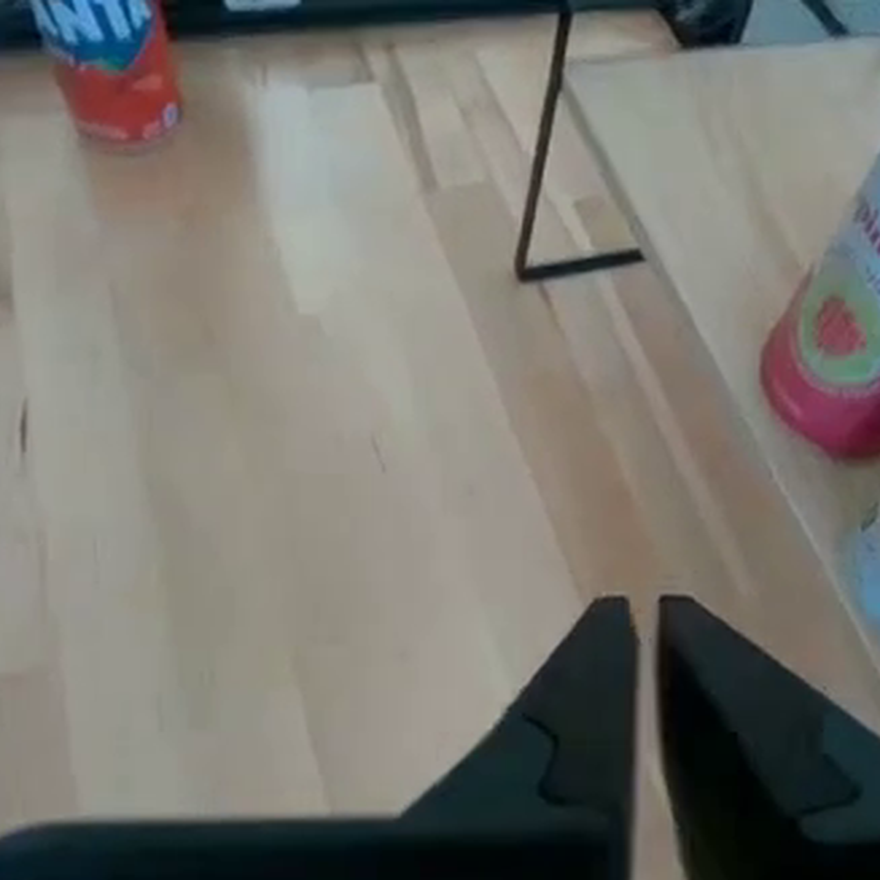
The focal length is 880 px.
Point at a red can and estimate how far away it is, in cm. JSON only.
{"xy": [108, 41], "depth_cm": 47.0}
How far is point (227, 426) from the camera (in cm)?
45.3
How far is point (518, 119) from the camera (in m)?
0.604
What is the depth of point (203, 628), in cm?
40.1
